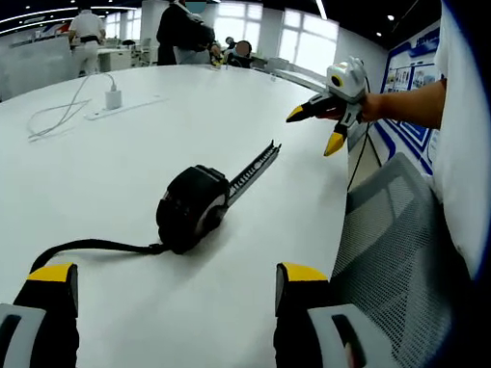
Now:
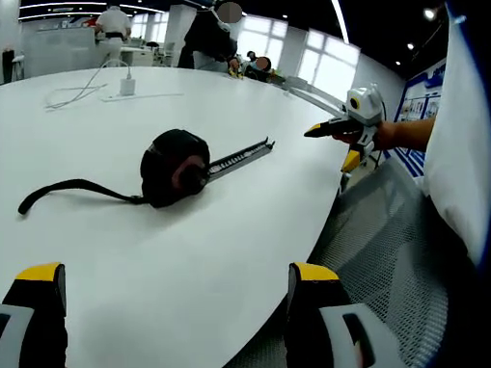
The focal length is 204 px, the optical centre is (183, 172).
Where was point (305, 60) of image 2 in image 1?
[284, 40]
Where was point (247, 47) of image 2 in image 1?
[224, 33]
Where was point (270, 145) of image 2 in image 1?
[277, 149]
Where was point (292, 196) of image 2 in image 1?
[308, 205]
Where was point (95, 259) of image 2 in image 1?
[130, 326]
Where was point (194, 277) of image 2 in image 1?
[233, 322]
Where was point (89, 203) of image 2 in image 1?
[105, 260]
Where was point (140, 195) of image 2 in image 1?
[158, 242]
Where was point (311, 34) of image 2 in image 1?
[287, 13]
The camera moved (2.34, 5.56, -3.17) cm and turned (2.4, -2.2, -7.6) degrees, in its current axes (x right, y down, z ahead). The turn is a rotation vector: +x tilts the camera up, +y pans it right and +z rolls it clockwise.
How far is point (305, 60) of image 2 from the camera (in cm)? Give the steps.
In image 1: (284, 40)
Lens distortion: too large to triangulate
Depth by eye: about 400.0 cm
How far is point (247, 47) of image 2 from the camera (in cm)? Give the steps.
In image 1: (224, 33)
Lens distortion: too large to triangulate
Depth by eye: about 501.7 cm
